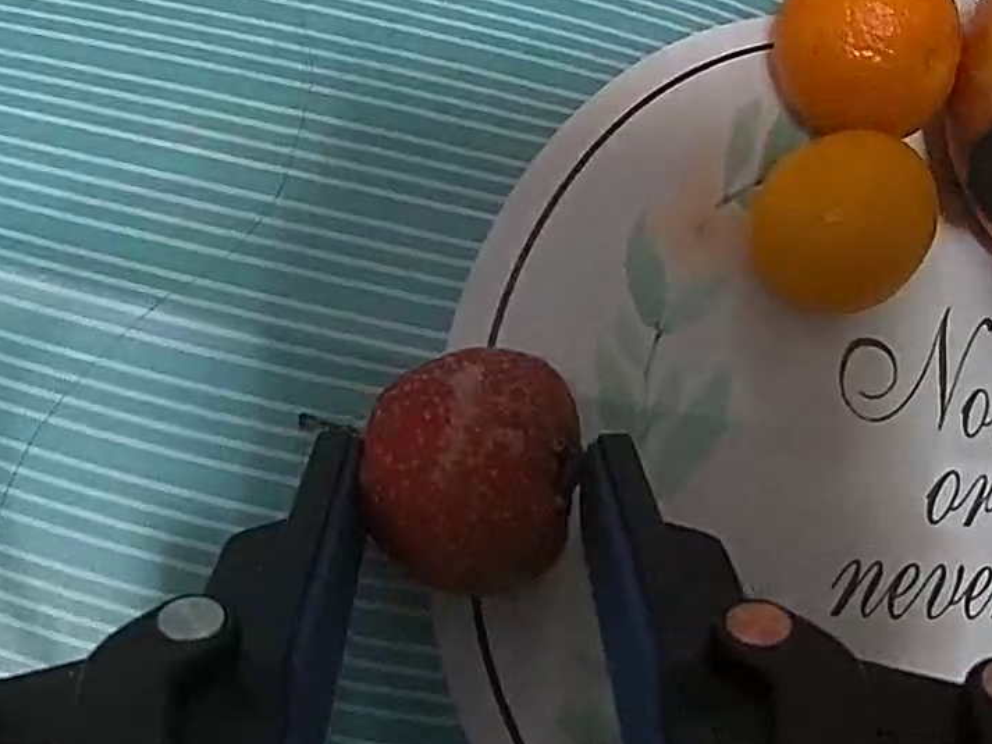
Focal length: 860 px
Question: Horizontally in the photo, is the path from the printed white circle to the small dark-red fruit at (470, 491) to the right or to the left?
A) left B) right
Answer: A

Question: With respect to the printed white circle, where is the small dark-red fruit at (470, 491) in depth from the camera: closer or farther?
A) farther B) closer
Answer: B

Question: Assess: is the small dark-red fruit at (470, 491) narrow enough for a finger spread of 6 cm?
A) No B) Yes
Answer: B

